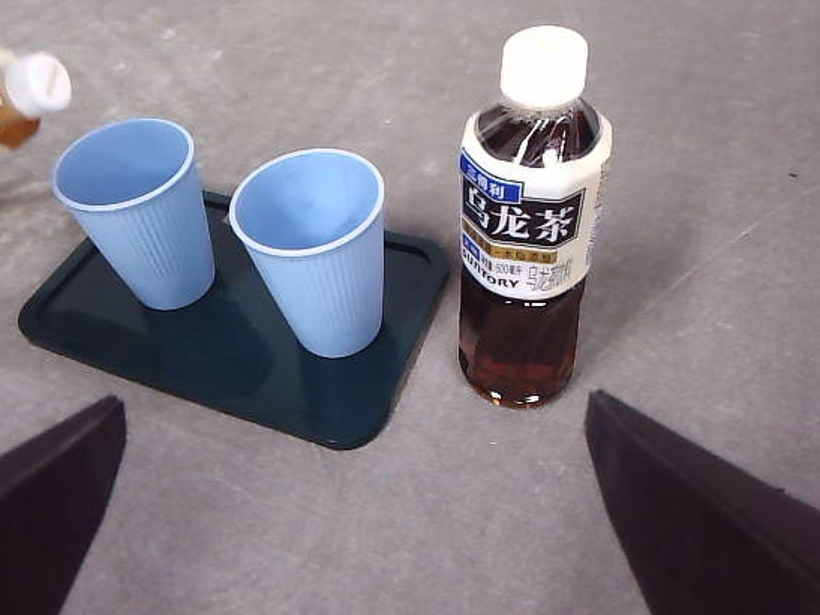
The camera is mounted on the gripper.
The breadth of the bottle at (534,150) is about 55 mm.
